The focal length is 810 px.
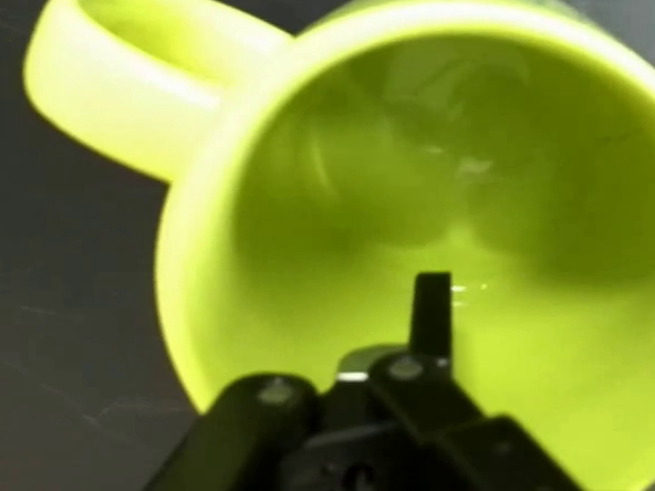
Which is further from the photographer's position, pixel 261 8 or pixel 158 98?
pixel 261 8

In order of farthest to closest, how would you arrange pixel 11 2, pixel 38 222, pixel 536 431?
pixel 38 222 > pixel 11 2 > pixel 536 431

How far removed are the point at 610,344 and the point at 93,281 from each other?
0.457ft

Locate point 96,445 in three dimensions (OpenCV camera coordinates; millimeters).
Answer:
(-66, 58, 251)

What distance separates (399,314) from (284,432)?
8.4 cm

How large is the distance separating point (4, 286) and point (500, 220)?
0.440ft

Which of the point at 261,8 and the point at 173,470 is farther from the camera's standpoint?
the point at 261,8

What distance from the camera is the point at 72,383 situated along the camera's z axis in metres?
0.244

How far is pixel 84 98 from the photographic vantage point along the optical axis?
132mm

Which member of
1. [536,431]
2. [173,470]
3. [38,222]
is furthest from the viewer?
[38,222]

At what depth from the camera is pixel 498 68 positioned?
18.1 cm

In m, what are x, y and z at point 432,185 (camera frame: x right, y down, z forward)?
(0.026, -0.015, 0.197)

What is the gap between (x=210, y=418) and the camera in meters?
0.114

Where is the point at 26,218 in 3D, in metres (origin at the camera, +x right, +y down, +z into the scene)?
(-0.077, -0.007, 0.226)

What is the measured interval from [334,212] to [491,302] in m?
0.044

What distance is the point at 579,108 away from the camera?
0.178 metres

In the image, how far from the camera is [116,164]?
0.216m

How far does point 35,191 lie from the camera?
0.223 metres

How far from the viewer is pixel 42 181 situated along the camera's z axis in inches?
8.71

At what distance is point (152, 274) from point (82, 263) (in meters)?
0.018

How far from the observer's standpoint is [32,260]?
231 millimetres

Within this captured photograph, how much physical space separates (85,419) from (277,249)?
4.23 inches
